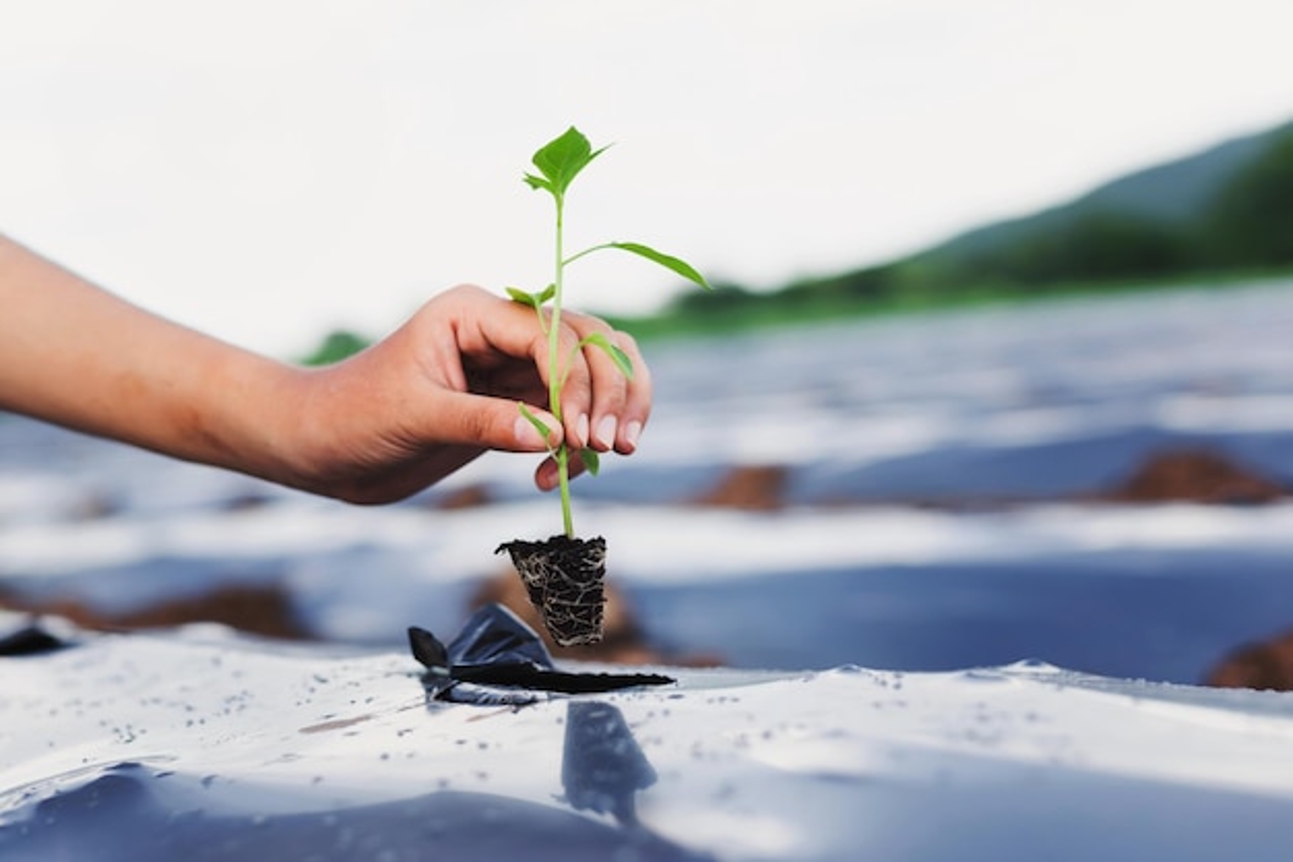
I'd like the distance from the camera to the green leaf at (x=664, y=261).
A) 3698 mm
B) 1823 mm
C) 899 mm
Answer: C) 899 mm
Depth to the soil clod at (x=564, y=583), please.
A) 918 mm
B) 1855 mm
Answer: A) 918 mm
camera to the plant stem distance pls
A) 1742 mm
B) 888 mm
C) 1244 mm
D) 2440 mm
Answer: B) 888 mm
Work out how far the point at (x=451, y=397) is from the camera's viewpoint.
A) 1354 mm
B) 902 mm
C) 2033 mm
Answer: B) 902 mm
